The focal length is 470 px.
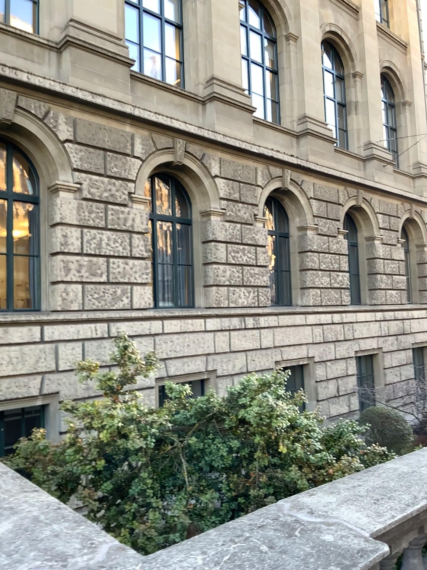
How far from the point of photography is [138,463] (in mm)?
2678

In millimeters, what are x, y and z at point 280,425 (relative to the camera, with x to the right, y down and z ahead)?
(397, 859, 2785)

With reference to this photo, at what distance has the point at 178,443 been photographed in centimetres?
288

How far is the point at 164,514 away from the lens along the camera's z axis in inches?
101

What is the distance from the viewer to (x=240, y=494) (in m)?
2.82

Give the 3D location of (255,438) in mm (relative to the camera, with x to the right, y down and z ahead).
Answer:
(253, 936, 2783)

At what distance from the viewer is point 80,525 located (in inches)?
55.1

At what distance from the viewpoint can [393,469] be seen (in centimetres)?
188

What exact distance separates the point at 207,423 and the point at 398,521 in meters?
1.73

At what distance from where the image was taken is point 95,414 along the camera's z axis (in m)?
2.59

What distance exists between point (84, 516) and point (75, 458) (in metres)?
0.32

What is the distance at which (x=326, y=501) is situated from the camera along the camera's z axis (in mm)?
1551

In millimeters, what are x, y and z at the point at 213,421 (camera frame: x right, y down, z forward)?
(6, 930, 3111)

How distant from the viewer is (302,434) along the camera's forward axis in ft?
9.48
